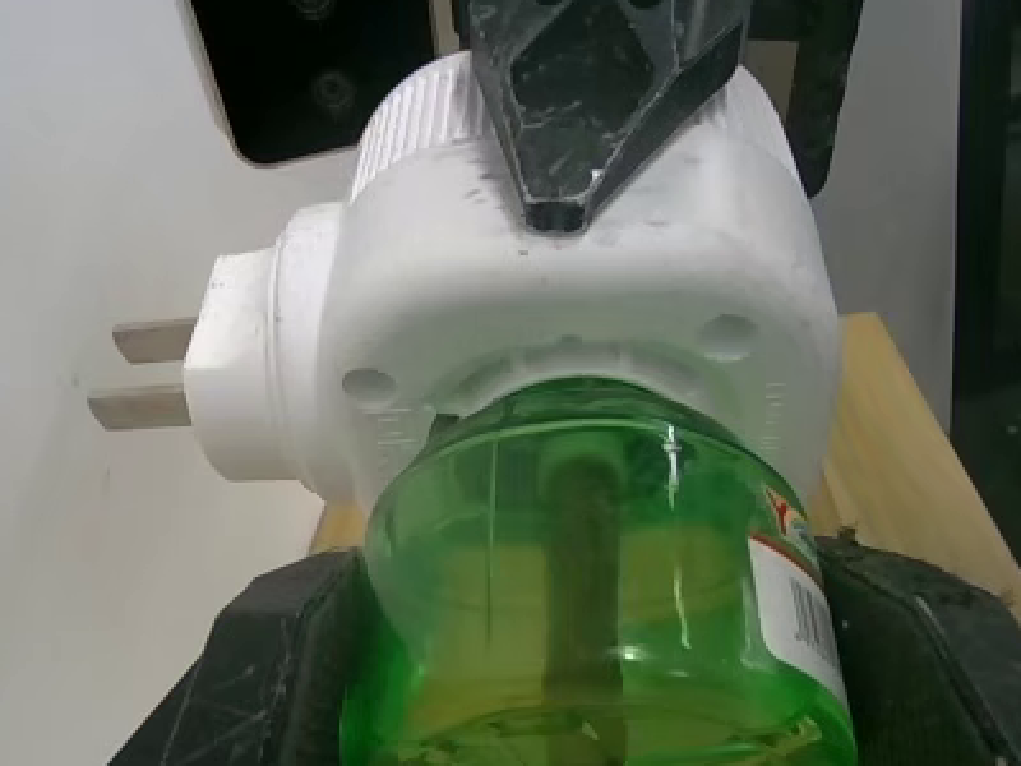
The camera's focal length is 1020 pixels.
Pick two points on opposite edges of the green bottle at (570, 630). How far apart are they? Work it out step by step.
True size ≈ 3.7 cm
Edges: (373, 630), (830, 630)
Size in the image = 830 - 373 = 457 px
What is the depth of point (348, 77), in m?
0.19
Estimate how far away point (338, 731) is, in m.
0.08
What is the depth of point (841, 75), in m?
0.15
